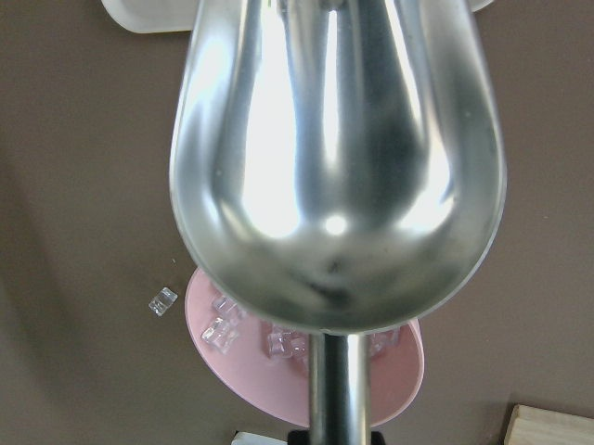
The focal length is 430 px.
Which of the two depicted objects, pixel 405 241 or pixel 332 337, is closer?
pixel 332 337

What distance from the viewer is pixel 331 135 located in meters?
0.143

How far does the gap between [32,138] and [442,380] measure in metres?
0.507

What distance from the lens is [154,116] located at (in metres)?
0.400

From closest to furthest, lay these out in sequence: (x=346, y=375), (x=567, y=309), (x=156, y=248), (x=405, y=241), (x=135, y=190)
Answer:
(x=346, y=375)
(x=405, y=241)
(x=567, y=309)
(x=135, y=190)
(x=156, y=248)

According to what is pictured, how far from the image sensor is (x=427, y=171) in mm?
142

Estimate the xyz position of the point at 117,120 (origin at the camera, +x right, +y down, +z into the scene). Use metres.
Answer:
(-0.176, -0.097, 0.417)

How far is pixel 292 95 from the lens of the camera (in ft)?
0.476

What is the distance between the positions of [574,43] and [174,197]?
269mm

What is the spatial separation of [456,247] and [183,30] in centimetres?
29.8

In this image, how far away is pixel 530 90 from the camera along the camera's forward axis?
0.290m

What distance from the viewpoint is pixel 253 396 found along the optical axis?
396 millimetres

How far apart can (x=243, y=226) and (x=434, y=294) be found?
2.51 inches

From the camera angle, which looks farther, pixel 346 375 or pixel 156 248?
pixel 156 248

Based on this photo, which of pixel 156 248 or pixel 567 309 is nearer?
pixel 567 309

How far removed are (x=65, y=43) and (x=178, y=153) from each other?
1.086 feet

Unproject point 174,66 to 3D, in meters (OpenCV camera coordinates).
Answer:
(-0.106, -0.133, 0.369)

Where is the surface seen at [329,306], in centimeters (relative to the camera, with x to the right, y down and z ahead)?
(0.9, 2.5, 12.8)

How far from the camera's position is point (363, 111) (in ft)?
0.473

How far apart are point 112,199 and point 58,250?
5.57 inches

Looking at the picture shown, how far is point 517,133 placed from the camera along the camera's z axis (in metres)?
0.305

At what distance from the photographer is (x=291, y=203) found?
0.141 metres

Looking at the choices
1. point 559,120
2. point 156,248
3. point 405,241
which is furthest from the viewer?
point 156,248
